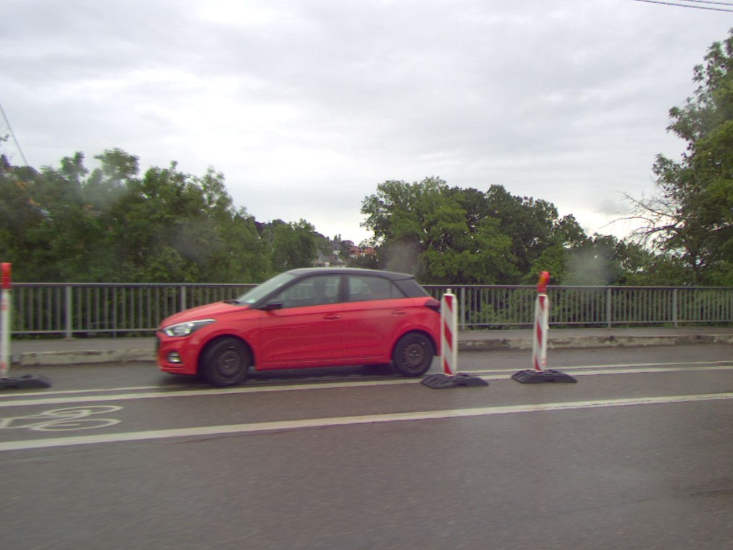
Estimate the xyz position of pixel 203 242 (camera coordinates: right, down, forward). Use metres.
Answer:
(-8.86, -1.68, 33.74)

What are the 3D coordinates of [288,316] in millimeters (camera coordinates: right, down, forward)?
(-995, 521, 7944)

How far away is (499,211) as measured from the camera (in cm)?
6107

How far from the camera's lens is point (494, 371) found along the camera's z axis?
8.65m

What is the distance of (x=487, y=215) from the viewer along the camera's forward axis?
5768cm

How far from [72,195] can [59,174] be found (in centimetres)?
118

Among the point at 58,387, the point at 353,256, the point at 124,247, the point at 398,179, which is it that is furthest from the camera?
the point at 353,256

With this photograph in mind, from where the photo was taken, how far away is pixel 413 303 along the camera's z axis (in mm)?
8454

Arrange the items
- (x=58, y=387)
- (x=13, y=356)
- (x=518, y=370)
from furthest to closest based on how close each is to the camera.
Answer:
(x=13, y=356)
(x=518, y=370)
(x=58, y=387)

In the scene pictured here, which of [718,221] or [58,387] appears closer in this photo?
[58,387]

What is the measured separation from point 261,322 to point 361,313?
136 centimetres

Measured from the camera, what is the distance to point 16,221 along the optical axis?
32438 millimetres

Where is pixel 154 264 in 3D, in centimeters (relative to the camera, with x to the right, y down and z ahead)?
(-1011, -45, 2978)

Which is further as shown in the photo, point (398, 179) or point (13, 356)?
point (398, 179)

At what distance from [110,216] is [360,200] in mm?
34981

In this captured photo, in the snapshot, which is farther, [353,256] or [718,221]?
[353,256]

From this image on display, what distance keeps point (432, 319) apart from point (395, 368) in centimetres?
84

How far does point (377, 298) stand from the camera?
27.6 ft

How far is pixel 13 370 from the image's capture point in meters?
8.66

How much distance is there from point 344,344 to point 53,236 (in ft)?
92.1

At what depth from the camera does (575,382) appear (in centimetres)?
796

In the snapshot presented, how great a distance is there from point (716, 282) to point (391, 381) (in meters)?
14.4

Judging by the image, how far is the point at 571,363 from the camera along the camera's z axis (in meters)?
9.40
